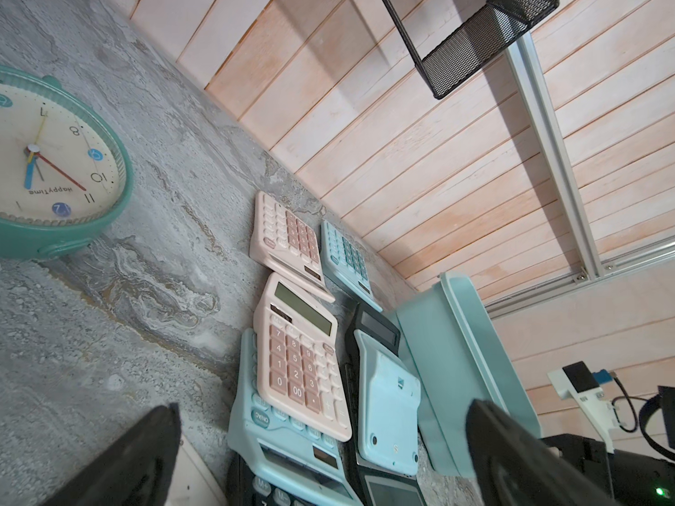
1. If x were measured leftward from the right edge, which of the green clock and the image centre would have the higher x, the centre or the object?
the object
2. When laying out callouts, which side of the green clock, left or right, is nearer the gripper?
right
